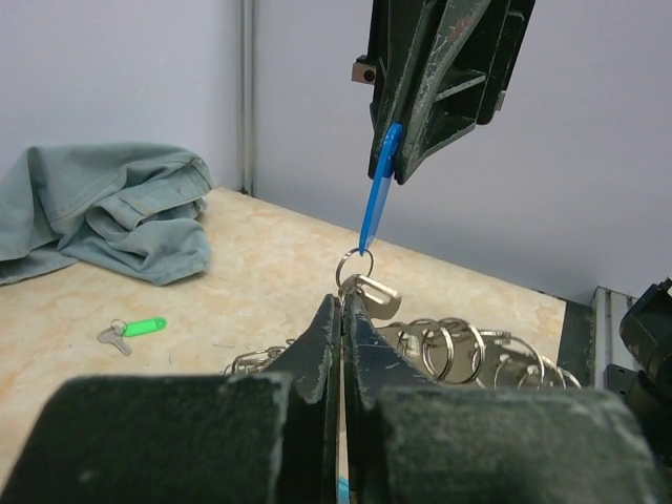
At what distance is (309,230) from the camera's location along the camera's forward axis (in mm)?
752

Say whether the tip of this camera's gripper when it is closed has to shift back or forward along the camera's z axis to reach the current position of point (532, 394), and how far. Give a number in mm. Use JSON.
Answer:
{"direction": "back", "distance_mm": 116}

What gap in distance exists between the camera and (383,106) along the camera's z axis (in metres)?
0.150

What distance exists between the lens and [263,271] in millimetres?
608

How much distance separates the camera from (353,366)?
0.084 metres

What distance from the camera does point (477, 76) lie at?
18.2cm

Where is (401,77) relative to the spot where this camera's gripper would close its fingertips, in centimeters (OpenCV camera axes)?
(2.1, -8.3, 0.0)

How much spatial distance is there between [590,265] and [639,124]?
0.219 m

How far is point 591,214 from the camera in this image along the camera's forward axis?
24.69 inches

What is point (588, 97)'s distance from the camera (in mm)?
575

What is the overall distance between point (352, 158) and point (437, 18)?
0.655 meters

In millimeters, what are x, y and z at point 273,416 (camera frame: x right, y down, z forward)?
(-5, 13, 33)

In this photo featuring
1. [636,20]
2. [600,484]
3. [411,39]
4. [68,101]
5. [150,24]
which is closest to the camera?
[600,484]

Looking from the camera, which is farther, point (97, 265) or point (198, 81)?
point (198, 81)

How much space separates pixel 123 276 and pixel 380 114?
52.1 cm

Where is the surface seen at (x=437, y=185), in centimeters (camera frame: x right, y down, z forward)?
(17.1, -12.1, 73.3)

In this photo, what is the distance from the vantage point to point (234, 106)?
2.836 ft

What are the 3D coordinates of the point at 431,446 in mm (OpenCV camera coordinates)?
(7, 15, 30)

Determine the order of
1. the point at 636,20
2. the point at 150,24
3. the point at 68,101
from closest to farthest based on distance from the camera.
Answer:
the point at 636,20
the point at 68,101
the point at 150,24

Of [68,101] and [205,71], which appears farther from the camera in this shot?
[205,71]

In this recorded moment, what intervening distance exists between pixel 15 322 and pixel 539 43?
2.501 feet

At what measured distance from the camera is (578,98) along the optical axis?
0.581 m

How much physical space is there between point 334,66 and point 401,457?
80.3 centimetres

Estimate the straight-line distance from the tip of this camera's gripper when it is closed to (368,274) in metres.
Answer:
0.479

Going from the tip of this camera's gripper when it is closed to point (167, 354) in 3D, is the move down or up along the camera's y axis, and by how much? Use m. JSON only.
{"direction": "down", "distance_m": 0.090}

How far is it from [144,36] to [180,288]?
418 millimetres

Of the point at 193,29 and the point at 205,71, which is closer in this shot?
the point at 193,29
